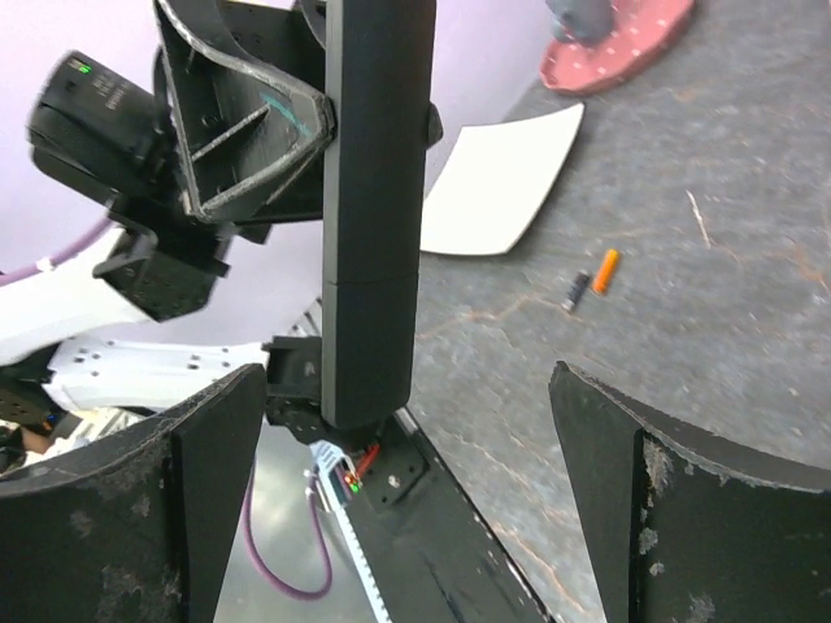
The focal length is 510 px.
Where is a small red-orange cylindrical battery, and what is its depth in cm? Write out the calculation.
Position in the image: (604, 275)
Edge pixels: (597, 292), (615, 249)
Apparent size = sqrt((615 - 597)^2 + (292 - 249)^2) = 47 px
Real size: about 4.4 cm
Distance from the camera = focal length * real size / apparent size = 510 * 4.4 / 47 = 47.7 cm
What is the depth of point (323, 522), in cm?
54.2
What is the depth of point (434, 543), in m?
0.437
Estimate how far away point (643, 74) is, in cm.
57.7
